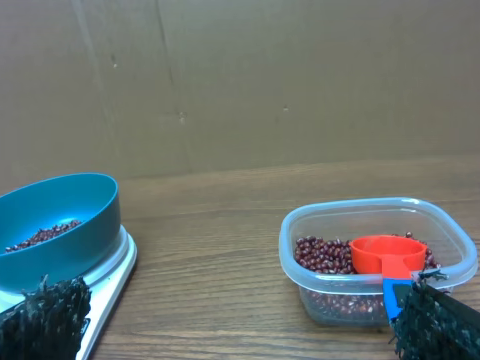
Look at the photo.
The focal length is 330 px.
Is the bowl at x=76, y=196 still farther away than 0.53 m along the line the tool tip is pointing? (yes/no) -> No
Are my fingertips within 0.2 m of the scale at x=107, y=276? (yes/no) -> No
Is the scoop at x=376, y=255 less than 0.15 m from where the fingers end? (yes/no) -> No
Operator question: is the bowl at x=76, y=196 to the gripper's left in this view? (yes/no) -> Yes
